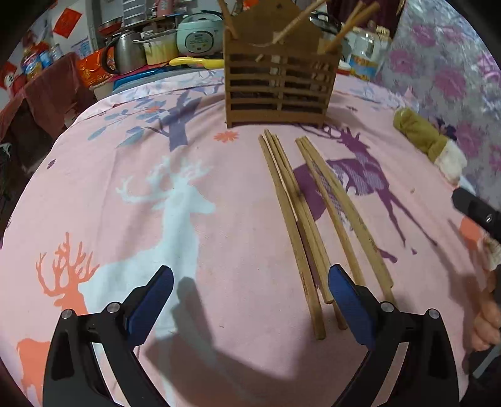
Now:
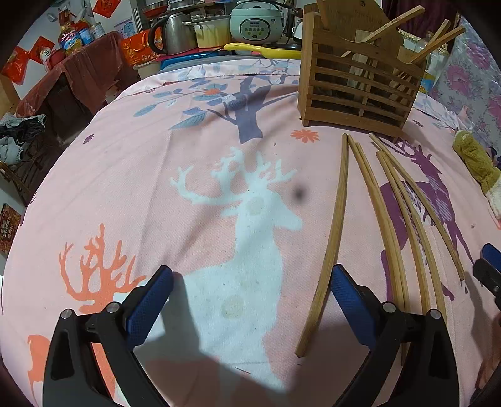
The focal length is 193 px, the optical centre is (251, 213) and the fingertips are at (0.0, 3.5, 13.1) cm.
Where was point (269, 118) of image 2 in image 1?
[197, 126]
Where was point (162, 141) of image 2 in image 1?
[110, 159]
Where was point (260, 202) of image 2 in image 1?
[181, 195]
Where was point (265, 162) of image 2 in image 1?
[188, 163]
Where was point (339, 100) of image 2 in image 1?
[256, 100]
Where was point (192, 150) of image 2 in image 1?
[133, 163]
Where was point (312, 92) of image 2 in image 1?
[230, 97]
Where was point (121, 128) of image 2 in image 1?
[78, 151]
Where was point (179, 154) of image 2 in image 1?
[122, 167]
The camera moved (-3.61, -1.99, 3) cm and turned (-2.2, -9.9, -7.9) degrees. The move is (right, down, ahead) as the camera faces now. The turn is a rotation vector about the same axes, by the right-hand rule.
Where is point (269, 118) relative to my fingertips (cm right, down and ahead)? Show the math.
Match in image 1: (197, 126)
Lens distortion: too large to triangulate
Estimated depth: about 20.4 cm
Right of the camera: about 2.1 cm
Down from the camera: about -11.0 cm
Offset = (right, down, depth) - fingertips = (2.1, -11.0, 20.4) - (0.0, 3.5, 13.1) = (2.1, -14.5, 7.3) cm
Between the fingers? no
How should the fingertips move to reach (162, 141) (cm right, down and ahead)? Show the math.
Match in image 1: (110, 159)
Lens distortion: too large to triangulate
Estimated depth: about 18.3 cm
Right of the camera: about -9.7 cm
Down from the camera: about -7.8 cm
Offset = (right, down, depth) - fingertips = (-9.7, -7.8, 18.3) - (0.0, 3.5, 13.1) = (-9.7, -11.3, 5.2) cm
Between the fingers? no
